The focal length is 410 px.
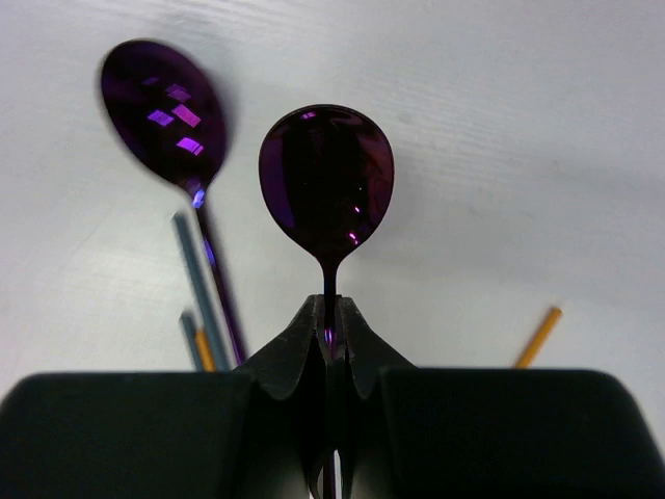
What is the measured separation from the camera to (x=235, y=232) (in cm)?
17.0

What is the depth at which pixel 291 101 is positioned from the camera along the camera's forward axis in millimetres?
154

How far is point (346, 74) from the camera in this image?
15.2cm

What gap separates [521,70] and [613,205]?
76 mm

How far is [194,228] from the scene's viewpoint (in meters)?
0.168

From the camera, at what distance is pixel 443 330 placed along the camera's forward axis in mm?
196

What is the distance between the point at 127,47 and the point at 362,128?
0.254 ft

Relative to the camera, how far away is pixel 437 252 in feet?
0.593

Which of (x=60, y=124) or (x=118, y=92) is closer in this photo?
(x=118, y=92)

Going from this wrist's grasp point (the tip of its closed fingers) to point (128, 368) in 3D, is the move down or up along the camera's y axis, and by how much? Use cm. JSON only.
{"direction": "down", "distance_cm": 3.6}

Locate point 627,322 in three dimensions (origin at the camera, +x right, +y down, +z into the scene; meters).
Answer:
(0.150, 0.038, 0.203)

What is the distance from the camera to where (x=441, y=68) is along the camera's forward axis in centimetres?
15.4

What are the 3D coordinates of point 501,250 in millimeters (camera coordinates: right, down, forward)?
(77, 1, 183)

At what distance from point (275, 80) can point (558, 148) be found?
0.118 meters

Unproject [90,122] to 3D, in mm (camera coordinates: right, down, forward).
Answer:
(-88, -47, 151)

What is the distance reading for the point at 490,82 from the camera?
0.157 metres

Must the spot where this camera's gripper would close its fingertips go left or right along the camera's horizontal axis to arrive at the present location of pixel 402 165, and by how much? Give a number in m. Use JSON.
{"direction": "right", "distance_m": 0.030}

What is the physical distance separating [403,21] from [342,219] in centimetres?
8.1

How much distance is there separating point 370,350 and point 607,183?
14.9cm

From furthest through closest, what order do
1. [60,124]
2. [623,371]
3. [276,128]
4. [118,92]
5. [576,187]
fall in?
[623,371]
[576,187]
[60,124]
[118,92]
[276,128]

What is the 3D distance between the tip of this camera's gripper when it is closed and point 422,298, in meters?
0.059

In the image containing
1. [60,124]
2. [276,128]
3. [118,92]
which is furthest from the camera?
[60,124]

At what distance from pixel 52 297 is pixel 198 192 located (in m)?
0.082

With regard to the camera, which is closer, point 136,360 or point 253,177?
point 253,177

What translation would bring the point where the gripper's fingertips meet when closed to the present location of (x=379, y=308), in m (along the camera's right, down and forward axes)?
(0.023, 0.007, 0.040)

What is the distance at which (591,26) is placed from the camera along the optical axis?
0.152m

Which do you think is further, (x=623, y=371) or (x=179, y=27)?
(x=623, y=371)
